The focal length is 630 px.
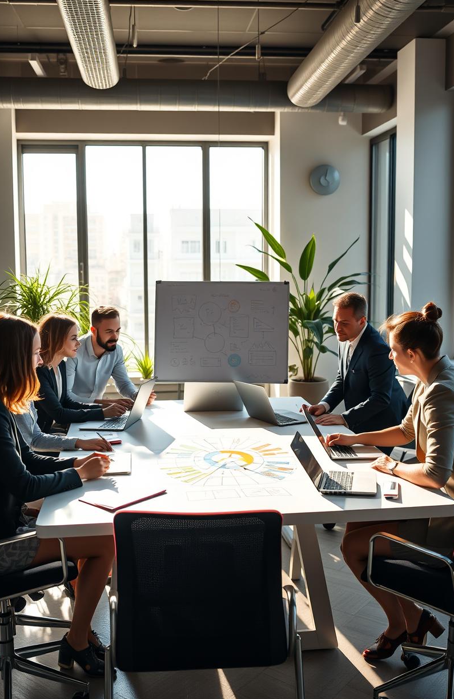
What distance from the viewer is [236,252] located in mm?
6768

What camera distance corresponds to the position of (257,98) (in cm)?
561

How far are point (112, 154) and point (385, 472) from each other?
5127mm

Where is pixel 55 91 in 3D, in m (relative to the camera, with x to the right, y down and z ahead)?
(-1.46, -2.19, 5.38)

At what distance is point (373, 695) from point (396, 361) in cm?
116

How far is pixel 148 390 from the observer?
3194 mm

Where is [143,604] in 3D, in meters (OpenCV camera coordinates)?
(-0.21, 0.66, 1.63)

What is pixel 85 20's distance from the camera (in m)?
3.78

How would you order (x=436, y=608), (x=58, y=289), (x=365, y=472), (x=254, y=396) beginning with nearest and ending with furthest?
(x=436, y=608)
(x=365, y=472)
(x=254, y=396)
(x=58, y=289)

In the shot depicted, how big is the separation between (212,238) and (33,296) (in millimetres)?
2139

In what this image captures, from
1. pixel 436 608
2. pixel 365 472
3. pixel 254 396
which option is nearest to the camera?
pixel 436 608

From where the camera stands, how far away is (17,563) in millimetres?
2032

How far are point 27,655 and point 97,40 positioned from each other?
140 inches

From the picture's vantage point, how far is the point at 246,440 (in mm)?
2854

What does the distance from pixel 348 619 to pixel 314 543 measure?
1.51ft

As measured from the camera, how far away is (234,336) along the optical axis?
3569 millimetres

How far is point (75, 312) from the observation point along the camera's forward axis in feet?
18.1

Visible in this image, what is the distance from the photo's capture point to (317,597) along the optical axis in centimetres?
256

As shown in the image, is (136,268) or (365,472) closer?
(365,472)

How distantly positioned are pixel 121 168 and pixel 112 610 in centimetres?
558

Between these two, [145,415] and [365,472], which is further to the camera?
[145,415]

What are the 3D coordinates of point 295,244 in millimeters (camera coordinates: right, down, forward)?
(684, -1048, 6319)

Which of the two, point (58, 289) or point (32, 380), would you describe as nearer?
point (32, 380)
